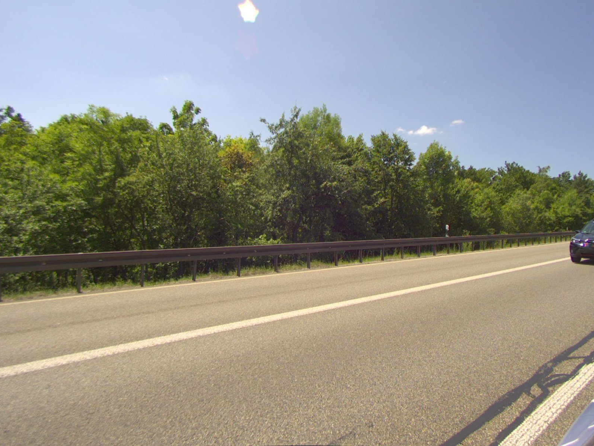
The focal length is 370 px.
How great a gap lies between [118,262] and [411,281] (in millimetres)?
6869

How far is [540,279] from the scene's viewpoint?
31.3ft

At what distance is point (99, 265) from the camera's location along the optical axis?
8.12 m

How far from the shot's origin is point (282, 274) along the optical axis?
10271 millimetres

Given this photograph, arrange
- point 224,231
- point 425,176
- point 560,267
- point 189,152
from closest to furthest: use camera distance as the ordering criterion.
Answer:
point 560,267
point 189,152
point 224,231
point 425,176

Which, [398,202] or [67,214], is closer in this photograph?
[67,214]

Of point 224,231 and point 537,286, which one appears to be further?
point 224,231

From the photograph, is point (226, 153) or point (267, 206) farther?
point (226, 153)

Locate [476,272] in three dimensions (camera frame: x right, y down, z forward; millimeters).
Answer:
(5292, 1407, 10684)

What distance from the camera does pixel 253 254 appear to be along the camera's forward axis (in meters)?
10.6

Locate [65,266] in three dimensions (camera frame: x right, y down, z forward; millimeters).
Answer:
(-4745, 855, 7726)

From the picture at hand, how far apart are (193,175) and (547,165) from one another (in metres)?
67.7

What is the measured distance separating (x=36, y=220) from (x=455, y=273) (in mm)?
15925

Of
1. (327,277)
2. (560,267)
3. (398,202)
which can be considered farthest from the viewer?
(398,202)

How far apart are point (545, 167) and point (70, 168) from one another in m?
70.7

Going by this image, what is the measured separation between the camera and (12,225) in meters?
14.4

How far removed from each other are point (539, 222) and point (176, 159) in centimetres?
4897

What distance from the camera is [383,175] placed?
25.7 meters

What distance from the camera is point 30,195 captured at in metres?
14.8

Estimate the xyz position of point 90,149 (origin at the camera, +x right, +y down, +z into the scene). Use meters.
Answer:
(-9.47, -3.25, 17.22)

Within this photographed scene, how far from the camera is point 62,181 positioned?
18.5 m

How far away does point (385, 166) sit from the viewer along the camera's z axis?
85.7 feet

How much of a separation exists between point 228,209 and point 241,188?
180 cm
